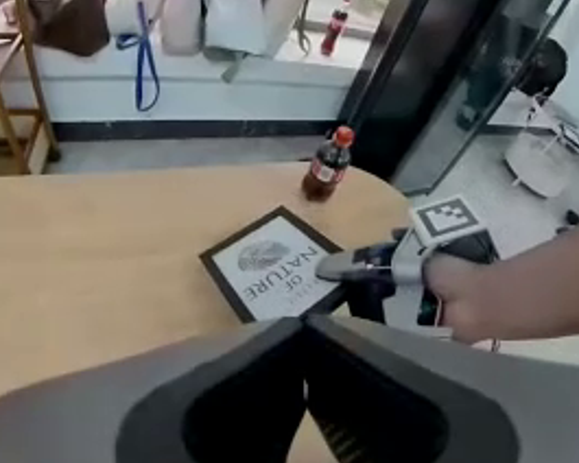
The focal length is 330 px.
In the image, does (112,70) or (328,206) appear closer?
(328,206)

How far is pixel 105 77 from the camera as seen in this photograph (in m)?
0.896

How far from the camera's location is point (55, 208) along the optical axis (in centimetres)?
46.5

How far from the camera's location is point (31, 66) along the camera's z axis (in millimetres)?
699

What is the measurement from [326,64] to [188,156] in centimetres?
63.8

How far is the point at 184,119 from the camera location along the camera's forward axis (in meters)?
1.148

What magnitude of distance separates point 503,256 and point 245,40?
141.5 centimetres

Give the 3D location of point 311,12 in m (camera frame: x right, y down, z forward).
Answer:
(0.091, -0.916, 1.179)

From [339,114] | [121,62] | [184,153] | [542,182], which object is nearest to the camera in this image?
[121,62]

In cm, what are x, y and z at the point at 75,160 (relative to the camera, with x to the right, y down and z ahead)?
(-76.3, -21.9, 104.1)

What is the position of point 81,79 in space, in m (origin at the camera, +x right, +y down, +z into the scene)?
(-0.671, -0.450, 0.873)

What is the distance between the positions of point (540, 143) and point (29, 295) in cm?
222.8

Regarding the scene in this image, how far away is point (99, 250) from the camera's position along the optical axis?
18.04 inches

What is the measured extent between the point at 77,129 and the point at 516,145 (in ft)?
7.344

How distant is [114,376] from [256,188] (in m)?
0.539

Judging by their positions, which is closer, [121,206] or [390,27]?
[121,206]

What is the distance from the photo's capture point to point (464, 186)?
1.571 meters

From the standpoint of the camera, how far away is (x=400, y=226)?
0.660 meters

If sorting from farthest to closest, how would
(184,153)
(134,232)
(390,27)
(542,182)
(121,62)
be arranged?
(542,182), (184,153), (390,27), (121,62), (134,232)

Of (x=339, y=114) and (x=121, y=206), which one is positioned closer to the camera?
(x=121, y=206)

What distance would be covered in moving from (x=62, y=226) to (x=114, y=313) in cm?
16.3

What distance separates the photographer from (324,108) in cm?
132.3

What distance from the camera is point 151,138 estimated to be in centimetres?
117.4
